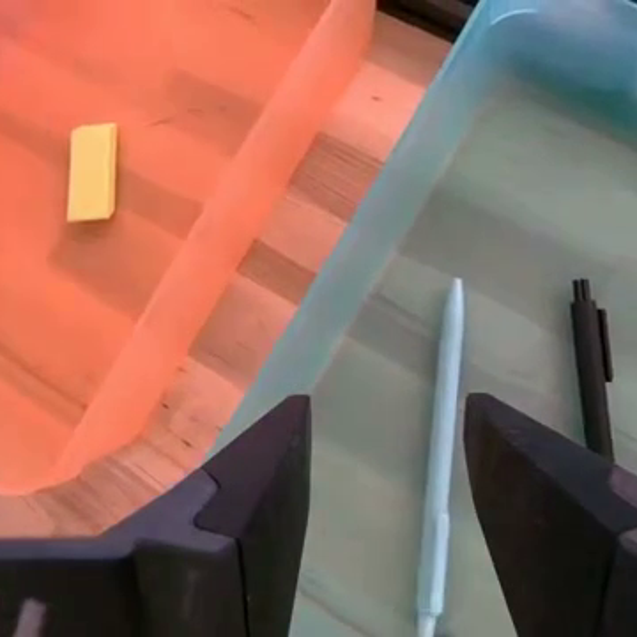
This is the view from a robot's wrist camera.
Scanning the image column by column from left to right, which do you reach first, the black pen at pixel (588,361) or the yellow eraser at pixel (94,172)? The yellow eraser.
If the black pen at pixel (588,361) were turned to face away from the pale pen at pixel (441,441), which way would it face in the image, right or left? Right.
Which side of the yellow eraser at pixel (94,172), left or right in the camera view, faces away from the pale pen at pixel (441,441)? Left.
